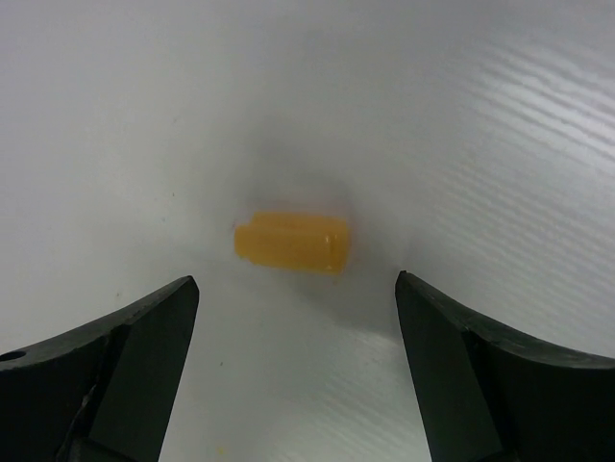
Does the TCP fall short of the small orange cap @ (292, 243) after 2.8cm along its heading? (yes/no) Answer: no
